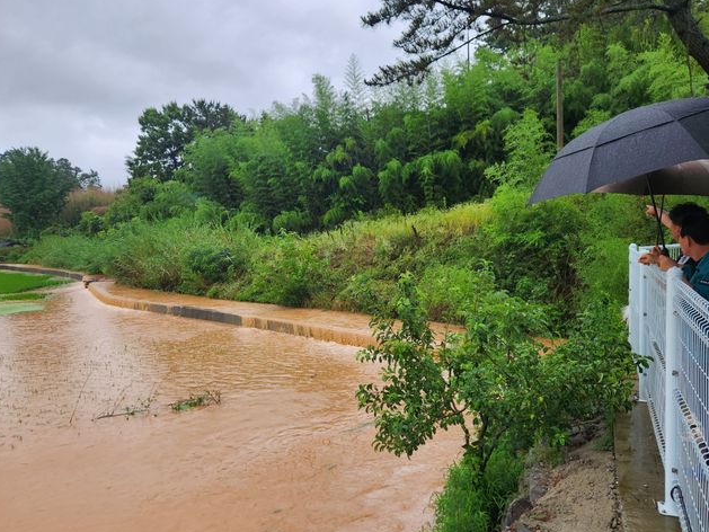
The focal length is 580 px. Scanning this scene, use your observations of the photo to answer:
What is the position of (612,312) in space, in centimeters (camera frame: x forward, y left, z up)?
(332, -149, -27)

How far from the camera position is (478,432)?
316 cm

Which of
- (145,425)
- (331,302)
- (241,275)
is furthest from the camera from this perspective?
(241,275)

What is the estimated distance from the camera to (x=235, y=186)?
63.0 feet

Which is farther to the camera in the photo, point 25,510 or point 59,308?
point 59,308

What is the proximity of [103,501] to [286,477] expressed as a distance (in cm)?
117

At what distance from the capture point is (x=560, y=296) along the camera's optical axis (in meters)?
7.00

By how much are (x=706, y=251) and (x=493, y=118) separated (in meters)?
10.7

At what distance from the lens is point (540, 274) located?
7.31 m

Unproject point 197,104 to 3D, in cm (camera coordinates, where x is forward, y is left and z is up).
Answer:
(3971, 1046, 1081)

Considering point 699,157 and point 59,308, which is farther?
point 59,308

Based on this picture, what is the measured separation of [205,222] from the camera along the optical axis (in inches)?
691

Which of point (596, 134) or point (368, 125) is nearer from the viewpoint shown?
point (596, 134)

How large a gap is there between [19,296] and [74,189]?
25347 mm

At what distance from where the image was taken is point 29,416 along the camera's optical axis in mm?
5565

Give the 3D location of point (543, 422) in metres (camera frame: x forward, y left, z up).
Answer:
(2.74, -0.91, -0.75)

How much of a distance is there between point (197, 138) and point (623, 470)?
868 inches

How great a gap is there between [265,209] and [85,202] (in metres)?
22.1

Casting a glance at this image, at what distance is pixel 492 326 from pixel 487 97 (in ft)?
36.9

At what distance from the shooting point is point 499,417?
2.77 m

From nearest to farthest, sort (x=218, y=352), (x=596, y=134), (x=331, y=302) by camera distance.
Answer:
(x=596, y=134) → (x=218, y=352) → (x=331, y=302)

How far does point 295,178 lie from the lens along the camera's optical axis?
15446mm

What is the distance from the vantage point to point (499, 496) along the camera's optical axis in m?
3.07
